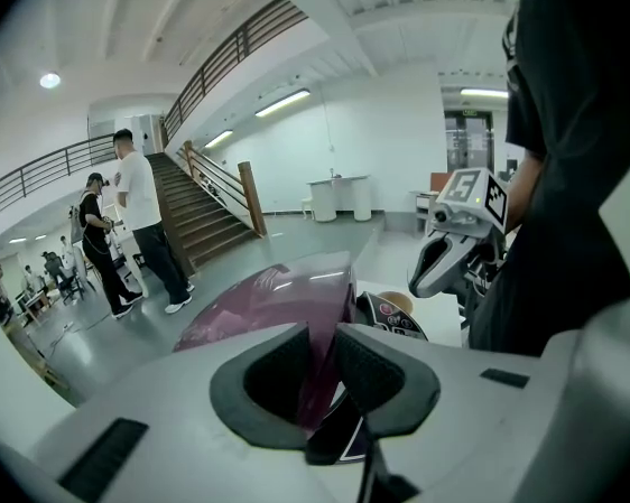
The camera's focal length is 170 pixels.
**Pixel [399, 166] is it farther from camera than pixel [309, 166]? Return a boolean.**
false

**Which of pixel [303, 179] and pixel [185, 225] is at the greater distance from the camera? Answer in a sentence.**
That's pixel [303, 179].

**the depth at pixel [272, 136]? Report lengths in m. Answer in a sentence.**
It's roughly 3.24m from the lens.

